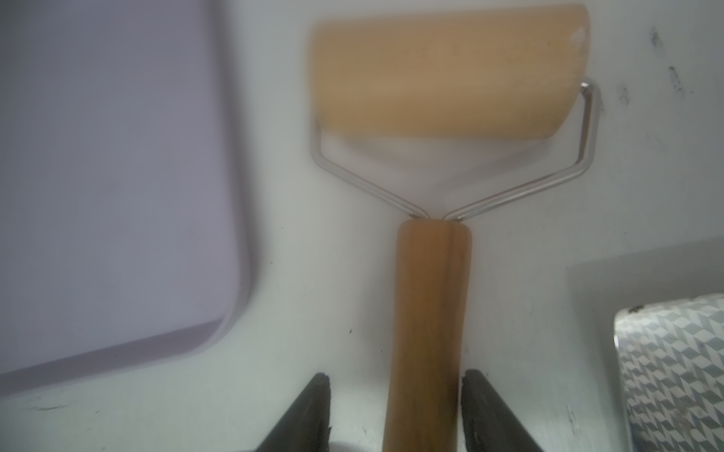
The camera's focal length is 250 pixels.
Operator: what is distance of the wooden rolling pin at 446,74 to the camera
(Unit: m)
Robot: about 0.088 metres
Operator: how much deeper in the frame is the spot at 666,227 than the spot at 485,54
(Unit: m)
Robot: about 0.023 metres
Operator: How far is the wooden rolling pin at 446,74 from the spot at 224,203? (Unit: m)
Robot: about 0.129 metres
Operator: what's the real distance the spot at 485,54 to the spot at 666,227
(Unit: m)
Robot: about 0.104 metres
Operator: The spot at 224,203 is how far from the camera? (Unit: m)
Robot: about 0.145 metres
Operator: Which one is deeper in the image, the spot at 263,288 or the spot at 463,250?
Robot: the spot at 263,288
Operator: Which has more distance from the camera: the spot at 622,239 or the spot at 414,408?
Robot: the spot at 622,239
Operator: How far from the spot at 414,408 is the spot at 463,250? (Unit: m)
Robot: about 0.052 metres
